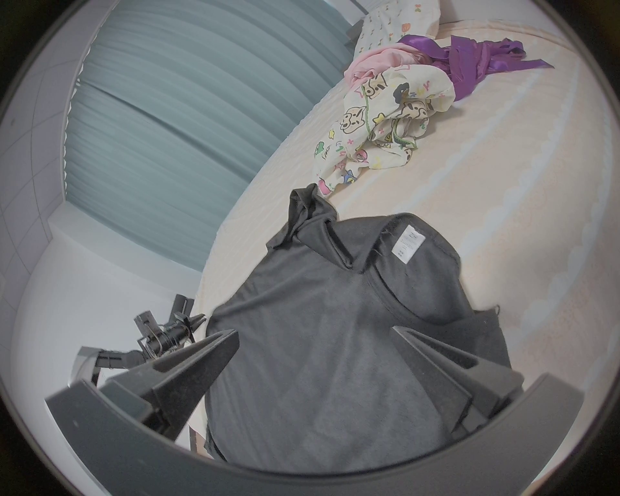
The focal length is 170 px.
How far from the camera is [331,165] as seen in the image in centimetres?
24.3

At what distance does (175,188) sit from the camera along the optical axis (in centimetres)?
140.3

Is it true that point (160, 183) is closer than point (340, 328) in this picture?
No

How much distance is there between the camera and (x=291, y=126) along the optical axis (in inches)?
48.18

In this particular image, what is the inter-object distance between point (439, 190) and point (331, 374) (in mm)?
217

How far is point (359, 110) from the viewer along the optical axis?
190 mm

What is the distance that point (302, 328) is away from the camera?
0.654 feet

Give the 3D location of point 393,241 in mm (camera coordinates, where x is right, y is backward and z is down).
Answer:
(85, -159, -6)

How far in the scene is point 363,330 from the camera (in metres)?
0.14

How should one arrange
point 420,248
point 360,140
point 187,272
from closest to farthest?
point 420,248 → point 360,140 → point 187,272

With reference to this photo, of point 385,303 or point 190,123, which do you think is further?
point 190,123

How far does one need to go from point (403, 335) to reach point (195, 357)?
10.1 centimetres

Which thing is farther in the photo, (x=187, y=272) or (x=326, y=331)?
(x=187, y=272)

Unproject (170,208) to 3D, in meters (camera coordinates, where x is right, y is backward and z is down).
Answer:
(-1.585, -1.540, -0.448)

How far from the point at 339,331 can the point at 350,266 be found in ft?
0.23

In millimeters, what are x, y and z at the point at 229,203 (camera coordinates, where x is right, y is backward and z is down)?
(-861, -1657, -479)

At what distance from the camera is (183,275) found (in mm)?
2101

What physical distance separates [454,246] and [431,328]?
0.07 m

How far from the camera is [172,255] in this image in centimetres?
200.3

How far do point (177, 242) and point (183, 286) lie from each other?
64.9 centimetres

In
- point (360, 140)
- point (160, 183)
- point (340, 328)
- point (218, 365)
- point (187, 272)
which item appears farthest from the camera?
point (187, 272)

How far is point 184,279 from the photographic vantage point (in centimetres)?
209.1

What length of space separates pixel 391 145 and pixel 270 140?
1420 mm
